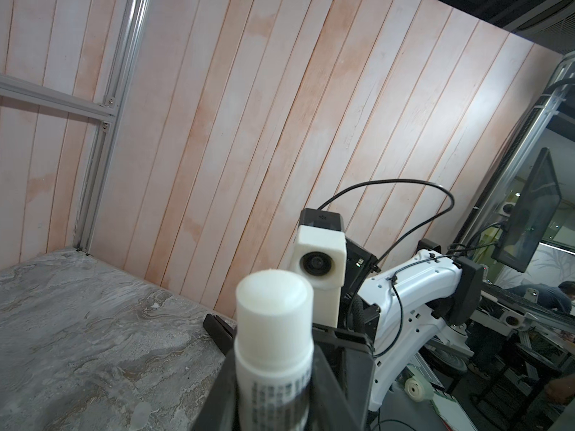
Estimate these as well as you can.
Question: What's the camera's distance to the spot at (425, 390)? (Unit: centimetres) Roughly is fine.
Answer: Looks like 74 cm.

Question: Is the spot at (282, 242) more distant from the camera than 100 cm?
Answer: No.

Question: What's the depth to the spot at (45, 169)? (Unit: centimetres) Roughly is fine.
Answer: Looks like 54 cm.

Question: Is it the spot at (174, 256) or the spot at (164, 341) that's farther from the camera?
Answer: The spot at (174, 256) is deeper.

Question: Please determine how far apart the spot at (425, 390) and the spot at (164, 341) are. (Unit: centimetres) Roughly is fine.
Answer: Around 76 cm, point to point.

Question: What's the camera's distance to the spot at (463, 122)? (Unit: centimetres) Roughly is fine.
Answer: Maybe 68 cm.

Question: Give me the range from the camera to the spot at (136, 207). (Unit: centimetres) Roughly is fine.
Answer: The depth is 71 cm.

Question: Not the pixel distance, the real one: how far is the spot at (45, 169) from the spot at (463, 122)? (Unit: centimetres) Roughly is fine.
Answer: Approximately 106 cm.

